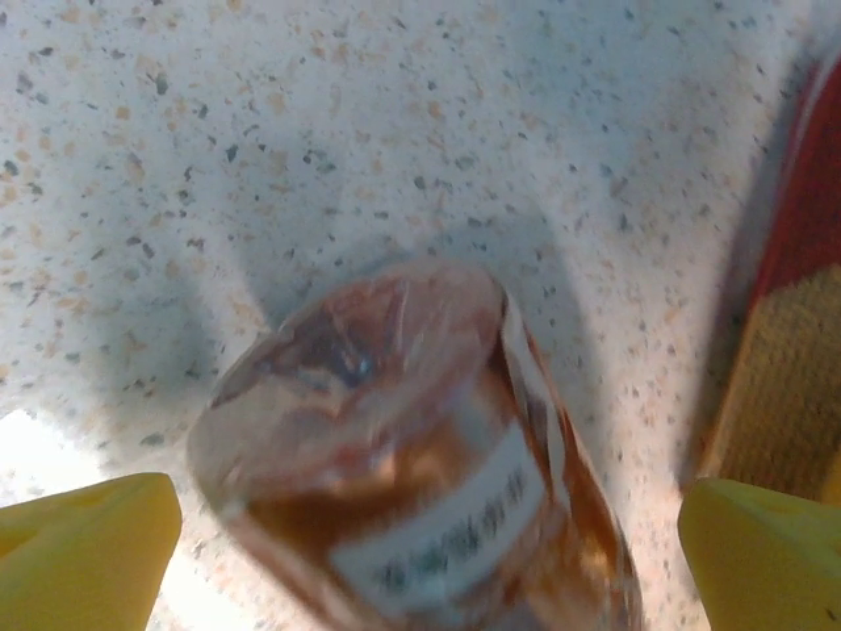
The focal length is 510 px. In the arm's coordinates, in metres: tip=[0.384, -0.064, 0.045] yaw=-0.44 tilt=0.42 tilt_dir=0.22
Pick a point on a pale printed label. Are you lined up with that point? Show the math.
Pale printed label: pixel (427, 559)
Spot straight below the gripper: (427, 502)
Gap right in the image ~ -0.010 m
Gap up in the image ~ 0.013 m (measured in the arm's xy plane; from this camera angle, the point appears below the landing spot)
Image right, in the arm's axes = (cos(yaw), sin(yaw)) = (cos(-0.44), sin(-0.44)) = (0.905, -0.426)
Image up, in the arm's axes = (-sin(yaw), cos(yaw)) = (0.426, 0.905)
Move = gap right * image right + gap up * image up = -0.010 * (0.905, -0.426) + 0.013 * (0.426, 0.905) = (-0.004, 0.016) m
Target = tip + move = (0.384, -0.064) + (-0.004, 0.016) = (0.380, -0.048) m
Length of the move = sqrt((-0.004)**2 + 0.016**2) = 0.016 m
Lined up (within 0.02 m)? 0.016 < 0.02, so yes
